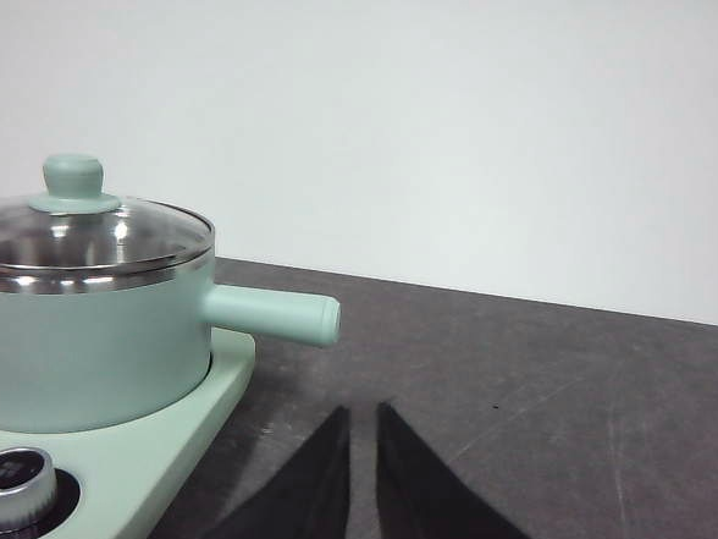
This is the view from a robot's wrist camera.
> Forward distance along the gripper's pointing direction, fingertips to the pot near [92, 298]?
~15.1 cm.
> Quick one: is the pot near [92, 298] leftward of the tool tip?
Yes.
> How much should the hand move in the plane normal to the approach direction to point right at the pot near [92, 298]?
13.4 cm to the left, then 3.1 cm down.
